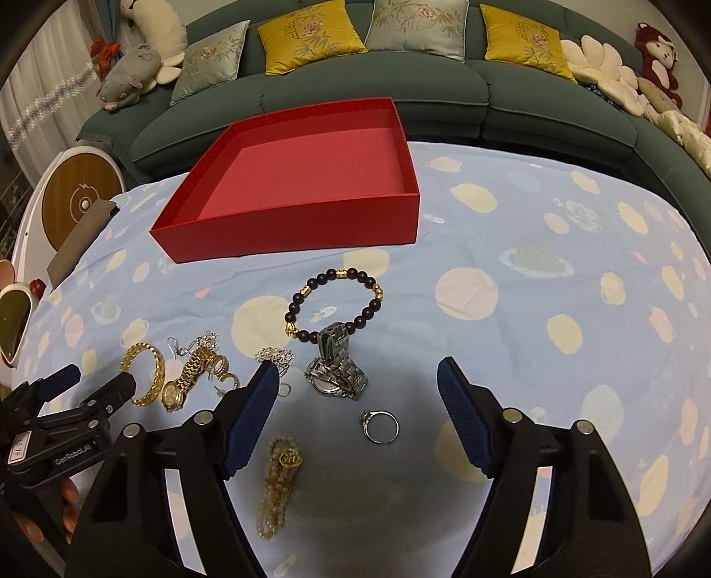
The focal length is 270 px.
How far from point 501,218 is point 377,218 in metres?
0.125

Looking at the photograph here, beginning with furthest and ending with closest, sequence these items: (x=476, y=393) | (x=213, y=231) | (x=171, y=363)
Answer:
(x=213, y=231) → (x=171, y=363) → (x=476, y=393)

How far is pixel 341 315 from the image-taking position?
0.188m

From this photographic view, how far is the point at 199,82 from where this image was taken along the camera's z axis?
84.2cm

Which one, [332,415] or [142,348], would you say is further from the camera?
[142,348]

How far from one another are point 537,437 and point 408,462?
0.093m

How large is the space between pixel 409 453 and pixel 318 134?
1.306 feet

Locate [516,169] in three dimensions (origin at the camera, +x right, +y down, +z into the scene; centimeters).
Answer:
(19.4, -14.4, 26.7)

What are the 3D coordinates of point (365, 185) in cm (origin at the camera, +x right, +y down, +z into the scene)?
(1.1, -10.7, 26.9)

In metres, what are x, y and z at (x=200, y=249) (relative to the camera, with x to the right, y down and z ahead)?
(-0.144, -0.036, 0.223)

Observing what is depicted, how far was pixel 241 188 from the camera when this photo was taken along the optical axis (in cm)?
29.7

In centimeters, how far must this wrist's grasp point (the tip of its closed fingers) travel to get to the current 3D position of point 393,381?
4.2

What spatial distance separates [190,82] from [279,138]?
3.668ft

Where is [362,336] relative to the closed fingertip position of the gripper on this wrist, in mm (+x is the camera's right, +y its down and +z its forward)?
(4, -5, 49)

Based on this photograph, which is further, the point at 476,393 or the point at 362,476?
the point at 362,476

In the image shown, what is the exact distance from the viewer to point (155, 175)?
931 mm

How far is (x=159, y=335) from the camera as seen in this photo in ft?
0.643

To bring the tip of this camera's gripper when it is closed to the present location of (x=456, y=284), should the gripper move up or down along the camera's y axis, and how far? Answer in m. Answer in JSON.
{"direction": "up", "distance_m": 0.039}

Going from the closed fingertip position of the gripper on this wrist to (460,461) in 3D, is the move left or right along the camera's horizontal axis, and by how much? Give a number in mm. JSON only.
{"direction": "right", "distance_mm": 59}

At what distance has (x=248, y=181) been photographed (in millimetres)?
306

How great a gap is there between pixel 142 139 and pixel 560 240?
1371 millimetres

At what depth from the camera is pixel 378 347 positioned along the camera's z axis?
172mm

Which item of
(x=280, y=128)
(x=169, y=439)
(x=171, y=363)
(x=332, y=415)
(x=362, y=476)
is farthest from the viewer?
(x=280, y=128)

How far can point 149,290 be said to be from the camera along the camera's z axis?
22.8 cm

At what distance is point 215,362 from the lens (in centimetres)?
17.7

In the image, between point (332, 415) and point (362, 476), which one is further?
point (332, 415)

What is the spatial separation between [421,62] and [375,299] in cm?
91.6
